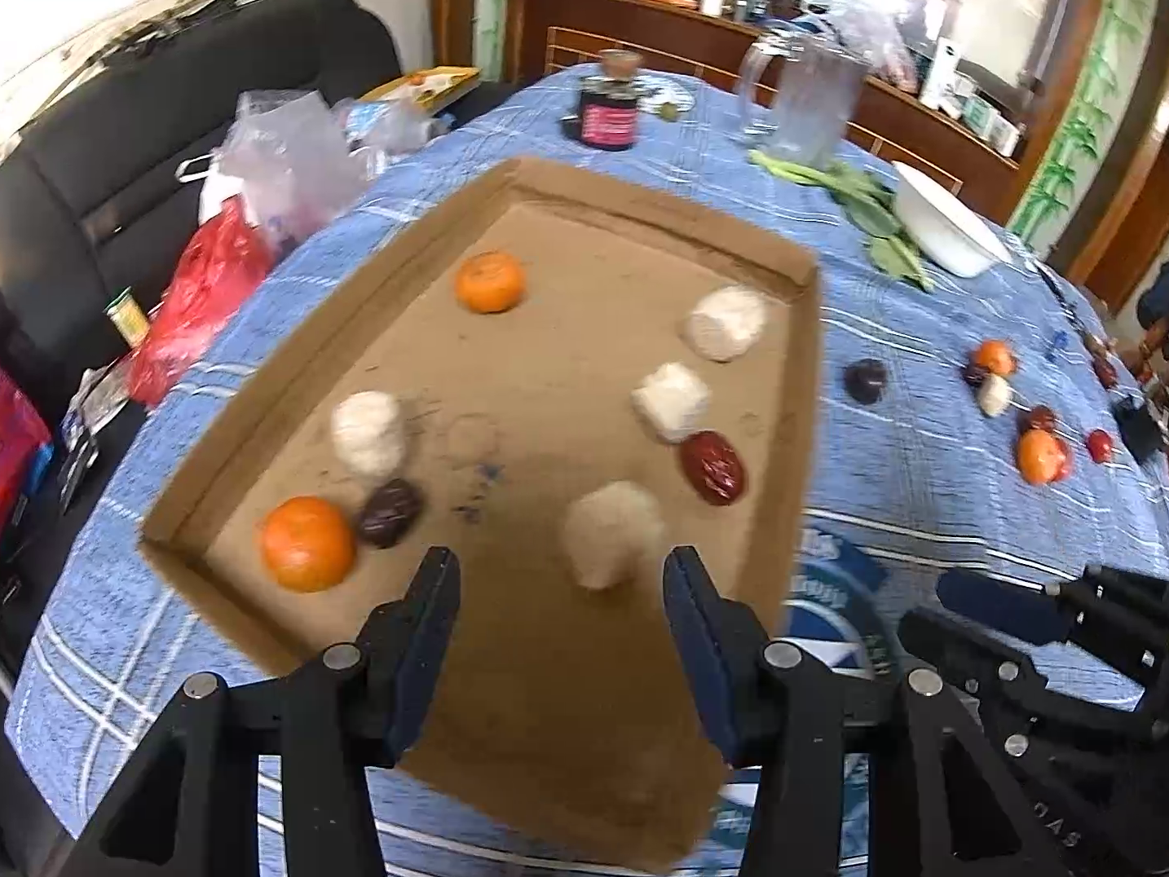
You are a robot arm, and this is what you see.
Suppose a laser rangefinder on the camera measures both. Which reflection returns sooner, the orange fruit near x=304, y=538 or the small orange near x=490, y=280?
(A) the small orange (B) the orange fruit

B

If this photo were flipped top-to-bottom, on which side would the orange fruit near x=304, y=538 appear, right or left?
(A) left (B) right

A

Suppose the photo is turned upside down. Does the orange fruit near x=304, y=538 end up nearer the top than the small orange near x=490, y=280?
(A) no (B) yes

B

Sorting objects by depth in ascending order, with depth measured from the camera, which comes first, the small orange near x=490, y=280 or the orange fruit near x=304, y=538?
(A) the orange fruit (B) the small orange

A

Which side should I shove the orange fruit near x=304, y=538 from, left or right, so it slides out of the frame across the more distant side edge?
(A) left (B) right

A

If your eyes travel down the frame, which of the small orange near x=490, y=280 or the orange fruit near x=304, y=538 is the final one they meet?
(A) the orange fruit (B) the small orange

A

